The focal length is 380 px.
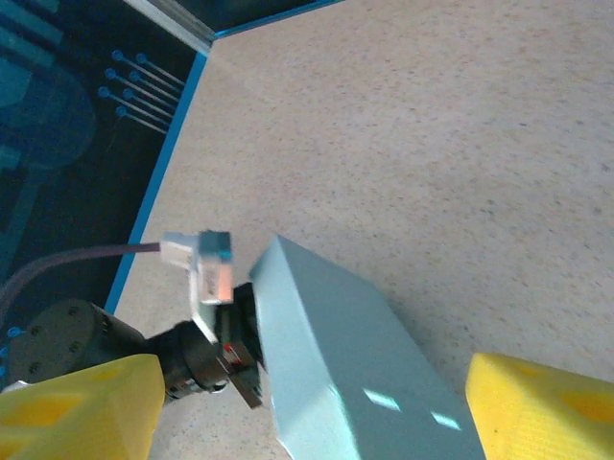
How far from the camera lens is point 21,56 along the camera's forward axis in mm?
601

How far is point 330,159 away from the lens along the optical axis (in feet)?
1.46

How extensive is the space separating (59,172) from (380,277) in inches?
24.40

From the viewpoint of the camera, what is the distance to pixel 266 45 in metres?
0.61

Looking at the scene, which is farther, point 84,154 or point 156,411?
point 84,154

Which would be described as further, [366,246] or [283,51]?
[283,51]

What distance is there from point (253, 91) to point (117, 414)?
0.58 meters

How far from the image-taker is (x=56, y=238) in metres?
0.68

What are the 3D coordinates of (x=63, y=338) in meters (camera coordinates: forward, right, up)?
(0.241, -0.159, -0.068)

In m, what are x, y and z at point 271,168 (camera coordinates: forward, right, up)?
(0.512, -0.051, 0.090)

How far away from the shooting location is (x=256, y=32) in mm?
638

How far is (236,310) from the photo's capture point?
0.29 meters

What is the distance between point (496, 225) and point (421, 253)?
6.6cm

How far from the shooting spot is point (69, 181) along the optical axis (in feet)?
2.24

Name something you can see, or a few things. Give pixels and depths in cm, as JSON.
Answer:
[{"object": "box", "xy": [345, 355], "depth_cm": 18.3}]

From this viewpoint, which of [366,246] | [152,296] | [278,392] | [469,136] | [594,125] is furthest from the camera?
[152,296]

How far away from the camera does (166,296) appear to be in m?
0.60

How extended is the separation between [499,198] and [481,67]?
0.13m
